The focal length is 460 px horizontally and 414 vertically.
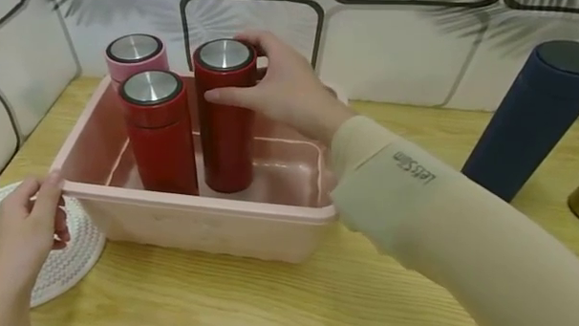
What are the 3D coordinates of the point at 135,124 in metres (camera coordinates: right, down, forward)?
(-0.144, -0.040, 0.415)

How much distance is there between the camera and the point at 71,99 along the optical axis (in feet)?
2.250

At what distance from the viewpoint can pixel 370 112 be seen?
71.8cm

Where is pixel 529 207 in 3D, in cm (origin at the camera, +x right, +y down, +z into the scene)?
(28.3, 5.8, 62.5)

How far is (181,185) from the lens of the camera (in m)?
0.506

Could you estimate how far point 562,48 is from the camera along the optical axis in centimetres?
46.8

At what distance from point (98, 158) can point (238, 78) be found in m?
0.212

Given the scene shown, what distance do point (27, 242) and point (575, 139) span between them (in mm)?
707

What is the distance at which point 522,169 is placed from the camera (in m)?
0.566

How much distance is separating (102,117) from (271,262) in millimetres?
267

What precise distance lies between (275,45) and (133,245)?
0.984ft

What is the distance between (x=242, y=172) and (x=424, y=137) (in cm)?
28.2

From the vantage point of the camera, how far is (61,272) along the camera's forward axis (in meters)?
0.479

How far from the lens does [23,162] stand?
0.590m

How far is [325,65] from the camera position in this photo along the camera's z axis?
67.4 centimetres

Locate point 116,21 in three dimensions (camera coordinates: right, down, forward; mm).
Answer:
(-248, -229, 628)

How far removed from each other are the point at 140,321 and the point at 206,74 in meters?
0.293

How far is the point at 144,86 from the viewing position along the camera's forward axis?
399mm
